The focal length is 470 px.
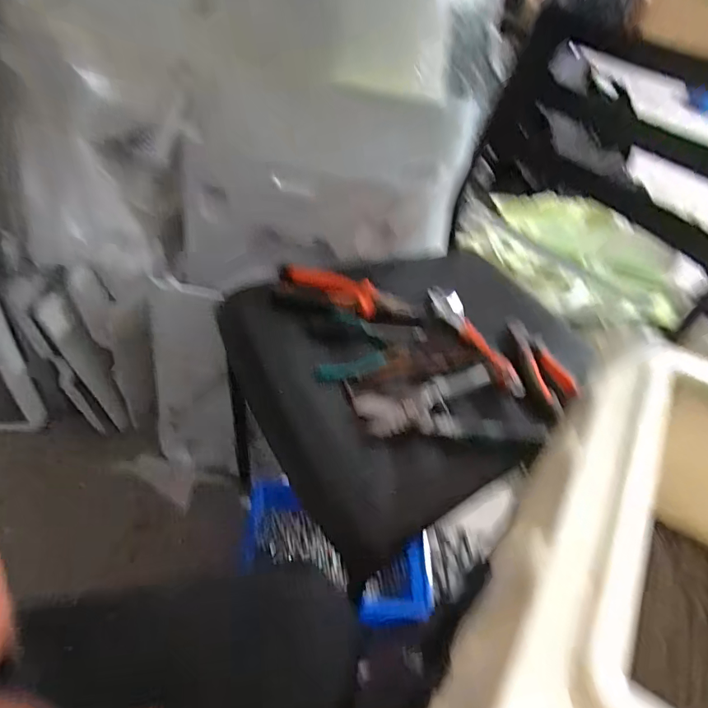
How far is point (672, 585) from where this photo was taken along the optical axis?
0.403 metres

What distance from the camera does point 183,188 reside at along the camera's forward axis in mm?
754

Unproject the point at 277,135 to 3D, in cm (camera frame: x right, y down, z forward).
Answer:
(-12.8, -36.7, 79.5)

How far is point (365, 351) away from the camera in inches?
22.00

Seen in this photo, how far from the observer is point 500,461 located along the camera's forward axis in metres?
0.476

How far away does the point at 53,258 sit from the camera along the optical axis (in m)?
0.725

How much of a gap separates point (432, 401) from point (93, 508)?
2.644ft

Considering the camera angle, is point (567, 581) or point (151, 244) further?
point (151, 244)

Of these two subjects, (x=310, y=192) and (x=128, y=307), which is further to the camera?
(x=128, y=307)

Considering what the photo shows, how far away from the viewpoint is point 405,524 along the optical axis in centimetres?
52.6

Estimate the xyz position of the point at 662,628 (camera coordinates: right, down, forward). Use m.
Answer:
(0.242, 0.216, 0.373)

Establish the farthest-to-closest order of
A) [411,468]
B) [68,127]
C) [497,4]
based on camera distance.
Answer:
[497,4]
[68,127]
[411,468]

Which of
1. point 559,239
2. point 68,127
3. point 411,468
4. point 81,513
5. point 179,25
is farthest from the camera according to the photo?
point 559,239

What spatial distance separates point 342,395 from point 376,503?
0.125 m

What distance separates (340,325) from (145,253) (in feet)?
1.212

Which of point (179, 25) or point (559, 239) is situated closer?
point (179, 25)

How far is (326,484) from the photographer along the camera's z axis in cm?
51.5

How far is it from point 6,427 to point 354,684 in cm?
78.7

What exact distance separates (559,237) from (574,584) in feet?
4.958

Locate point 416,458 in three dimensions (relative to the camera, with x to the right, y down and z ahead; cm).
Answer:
(6.5, 10.7, 48.7)

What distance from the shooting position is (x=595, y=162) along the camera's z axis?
1.859 m

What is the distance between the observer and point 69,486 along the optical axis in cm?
95.0

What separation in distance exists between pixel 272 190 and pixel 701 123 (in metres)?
2.124
